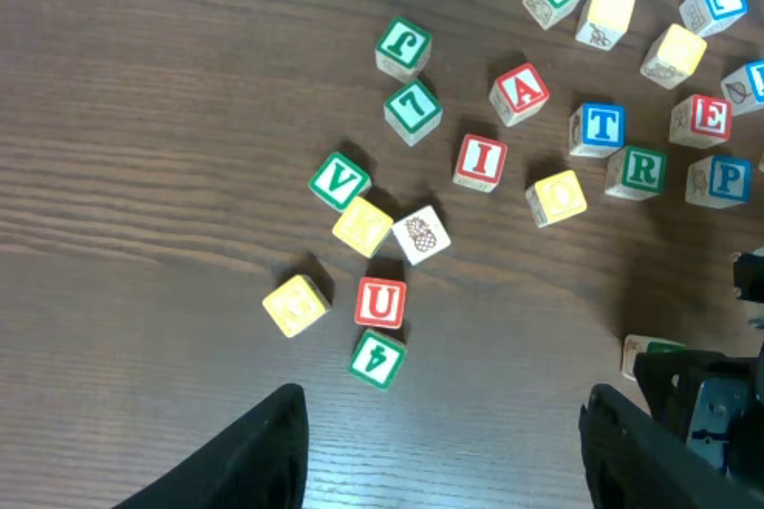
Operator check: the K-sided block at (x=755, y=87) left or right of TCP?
right
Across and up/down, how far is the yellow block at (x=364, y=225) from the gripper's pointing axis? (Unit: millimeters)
51 millimeters left and 68 millimeters down
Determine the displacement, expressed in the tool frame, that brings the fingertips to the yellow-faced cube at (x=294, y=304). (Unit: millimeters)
94 millimeters left, 110 millimeters down and 201 millimeters forward
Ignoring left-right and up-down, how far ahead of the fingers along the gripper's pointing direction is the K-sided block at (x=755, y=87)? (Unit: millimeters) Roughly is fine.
304 millimeters
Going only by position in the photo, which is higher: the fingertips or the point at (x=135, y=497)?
the fingertips
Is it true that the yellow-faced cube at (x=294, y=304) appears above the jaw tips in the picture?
yes
